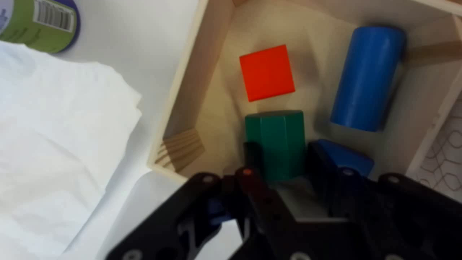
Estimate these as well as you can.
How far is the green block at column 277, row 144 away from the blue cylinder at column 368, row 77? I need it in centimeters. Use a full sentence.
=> A string stretched from the green block at column 277, row 144 to the blue cylinder at column 368, row 77 would measure 7.7 cm.
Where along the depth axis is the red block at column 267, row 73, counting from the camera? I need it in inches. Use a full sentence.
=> Measured from the camera, the red block at column 267, row 73 is 6.8 in away.
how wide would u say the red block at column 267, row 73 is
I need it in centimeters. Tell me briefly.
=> The red block at column 267, row 73 measures 3.1 cm across.
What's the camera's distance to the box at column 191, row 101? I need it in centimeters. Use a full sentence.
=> The box at column 191, row 101 appears at a camera distance of 18.5 cm.
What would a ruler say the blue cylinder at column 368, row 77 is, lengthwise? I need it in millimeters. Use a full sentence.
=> The object referred to as the blue cylinder at column 368, row 77 is roughly 67 mm long.
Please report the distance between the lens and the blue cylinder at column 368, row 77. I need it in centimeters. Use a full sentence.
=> Along the camera's viewing axis, the blue cylinder at column 368, row 77 is 17.5 cm out.
